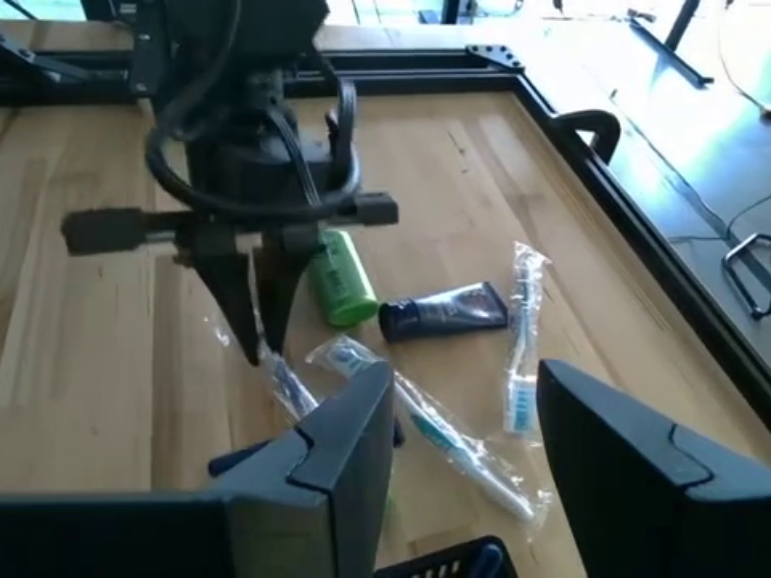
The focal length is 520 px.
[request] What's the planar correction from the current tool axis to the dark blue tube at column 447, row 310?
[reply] Right 0.5 cm and down 9.3 cm.
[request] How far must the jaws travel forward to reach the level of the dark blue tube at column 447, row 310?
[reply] 25.2 cm.
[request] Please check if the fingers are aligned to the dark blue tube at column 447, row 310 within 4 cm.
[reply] No.
